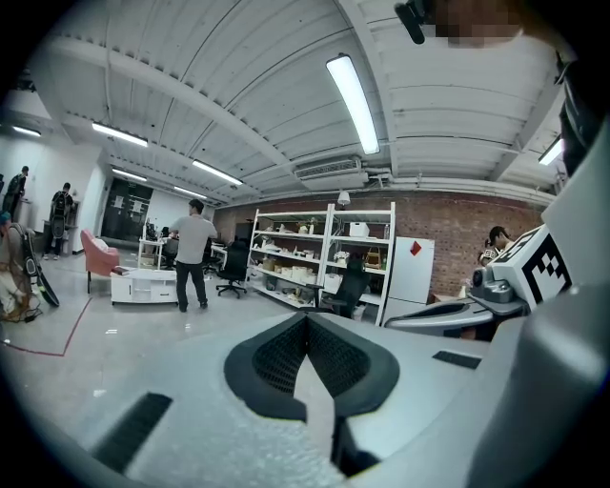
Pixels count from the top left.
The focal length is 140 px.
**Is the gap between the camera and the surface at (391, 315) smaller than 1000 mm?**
No.

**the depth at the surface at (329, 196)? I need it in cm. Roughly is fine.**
324 cm, roughly.

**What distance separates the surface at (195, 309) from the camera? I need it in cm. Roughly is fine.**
The depth is 176 cm.

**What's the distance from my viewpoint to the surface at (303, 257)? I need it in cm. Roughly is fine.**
It's roughly 257 cm from the lens.

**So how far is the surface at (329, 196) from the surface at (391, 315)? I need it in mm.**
The distance is about 2658 mm.

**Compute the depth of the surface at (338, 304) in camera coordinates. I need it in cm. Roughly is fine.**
Roughly 119 cm from the viewpoint.

